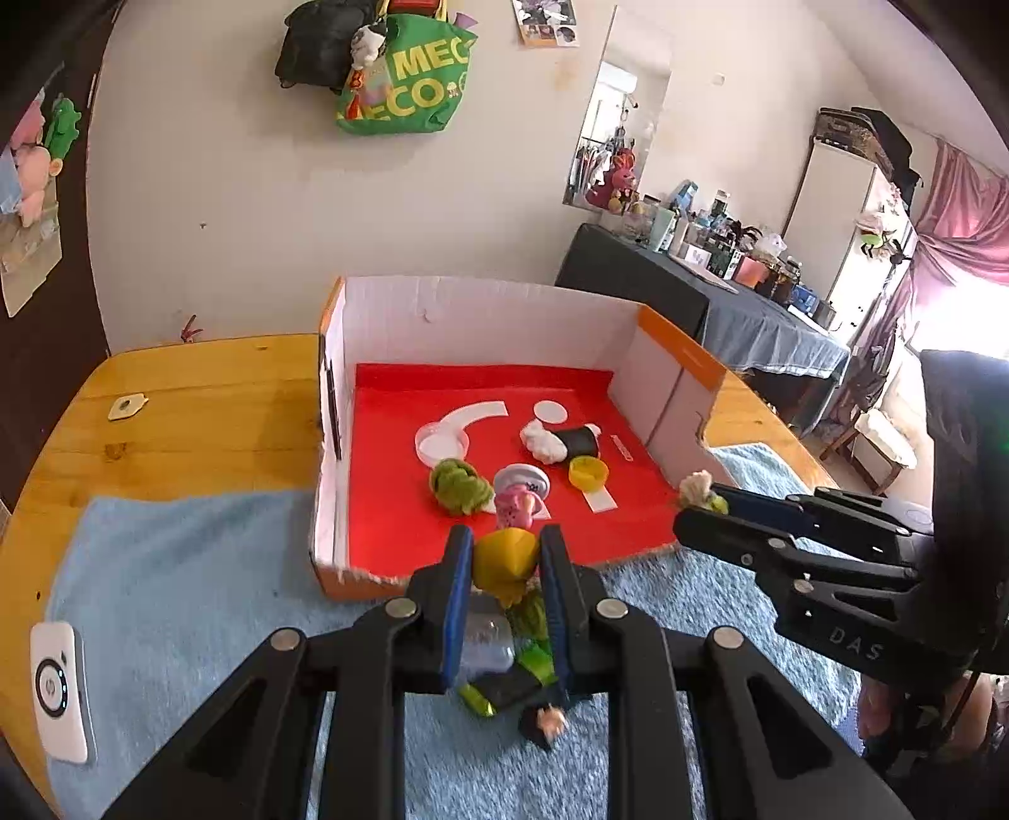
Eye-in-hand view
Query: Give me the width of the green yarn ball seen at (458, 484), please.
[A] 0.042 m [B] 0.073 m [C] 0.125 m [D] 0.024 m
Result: [A] 0.042 m
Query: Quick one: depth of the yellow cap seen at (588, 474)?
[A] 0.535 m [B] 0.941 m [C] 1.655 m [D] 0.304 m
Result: [D] 0.304 m
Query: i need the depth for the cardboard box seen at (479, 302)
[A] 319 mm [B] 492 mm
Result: [A] 319 mm
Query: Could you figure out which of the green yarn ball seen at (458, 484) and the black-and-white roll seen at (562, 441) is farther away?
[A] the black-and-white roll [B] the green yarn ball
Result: [A] the black-and-white roll
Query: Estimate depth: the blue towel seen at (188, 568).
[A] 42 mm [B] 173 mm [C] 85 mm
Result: [B] 173 mm
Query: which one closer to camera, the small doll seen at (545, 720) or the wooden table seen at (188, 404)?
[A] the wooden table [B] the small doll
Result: [B] the small doll
